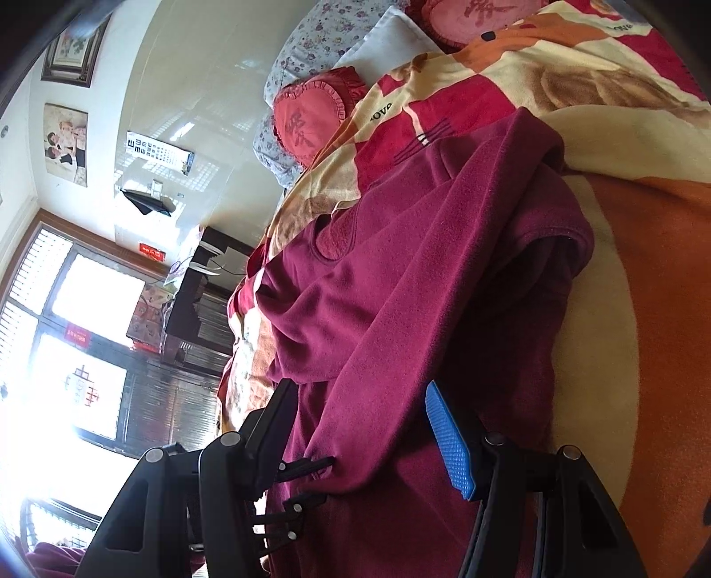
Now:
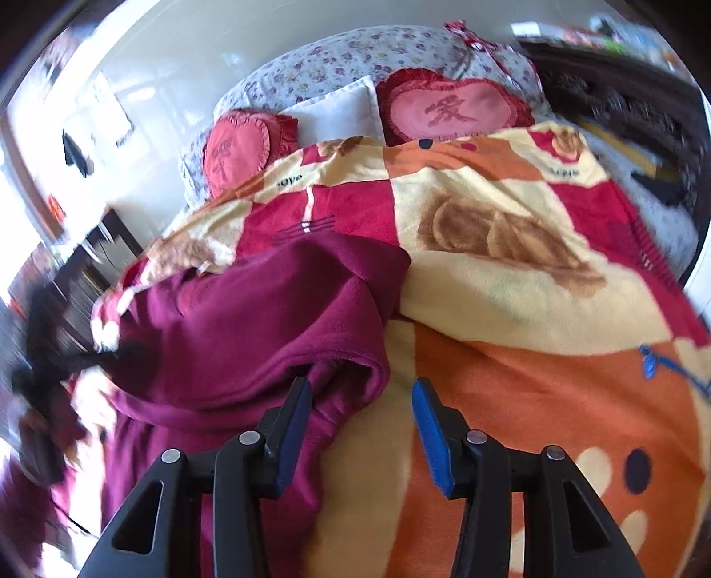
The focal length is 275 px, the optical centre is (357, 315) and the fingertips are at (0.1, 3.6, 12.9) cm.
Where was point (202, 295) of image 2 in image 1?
[346, 227]
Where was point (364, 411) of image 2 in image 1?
[576, 279]
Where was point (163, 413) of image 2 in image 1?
[336, 364]
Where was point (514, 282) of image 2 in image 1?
[647, 120]
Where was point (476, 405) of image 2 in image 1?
[671, 245]
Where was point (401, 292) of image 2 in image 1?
[564, 149]
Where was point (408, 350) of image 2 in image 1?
[591, 201]
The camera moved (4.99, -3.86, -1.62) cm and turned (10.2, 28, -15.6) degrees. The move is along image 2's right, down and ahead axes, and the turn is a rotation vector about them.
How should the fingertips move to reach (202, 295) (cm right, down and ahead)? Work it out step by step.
Match in image 1: (346, 227)
Lens distortion: significant, but it mostly cancels in the depth
With the camera's turn undone = (346, 227) rotated by (-10.2, -28, 15.6) degrees = (223, 252)
Shift in y = 252 - 295 = -43 px
Pixels from centre = 252 - 315 = -63 px
Depth = (focal length * move down - pixels from centre * move ahead) / shift = (275 * (-3.86) - (-63) * (-1.62)) / (-43) = (-1061.5 - 102.06) / (-43) = -1163.56 / (-43) = 27.1 cm
Right of the camera ≈ -17.4 cm
Down from the camera ≈ -2.2 cm
Offset = (right, down, depth) - fingertips = (-17.4, -2.2, 27.1) - (0.1, 3.6, 12.9) = (-17.5, -5.8, 14.2) cm
Between the fingers? no
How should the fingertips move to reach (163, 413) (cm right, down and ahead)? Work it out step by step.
Match in image 1: (336, 364)
Lens distortion: too large to triangulate
Estimated depth ≈ 20.5 cm
Right of the camera ≈ -18.9 cm
Down from the camera ≈ 9.6 cm
Offset = (right, down, depth) - fingertips = (-18.9, 9.6, 20.5) - (0.1, 3.6, 12.9) = (-19.0, 6.0, 7.6) cm
Between the fingers? no
